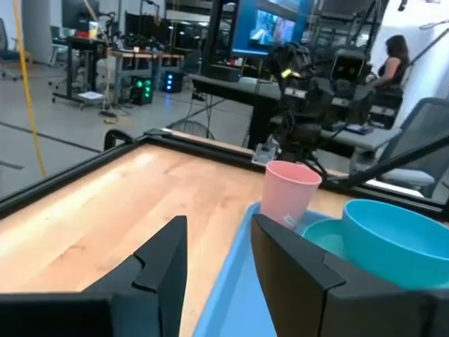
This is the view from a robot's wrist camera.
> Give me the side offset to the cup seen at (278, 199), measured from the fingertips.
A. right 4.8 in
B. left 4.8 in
A.
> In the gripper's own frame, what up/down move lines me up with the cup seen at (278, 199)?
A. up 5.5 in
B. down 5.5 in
B.
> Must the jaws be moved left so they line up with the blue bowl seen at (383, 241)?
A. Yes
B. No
B.
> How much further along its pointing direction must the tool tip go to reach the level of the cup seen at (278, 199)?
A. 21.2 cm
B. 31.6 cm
B.
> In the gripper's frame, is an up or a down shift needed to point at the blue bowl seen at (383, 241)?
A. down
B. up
A.
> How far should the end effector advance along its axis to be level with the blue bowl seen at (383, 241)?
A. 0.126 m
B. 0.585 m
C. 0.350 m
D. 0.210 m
D.
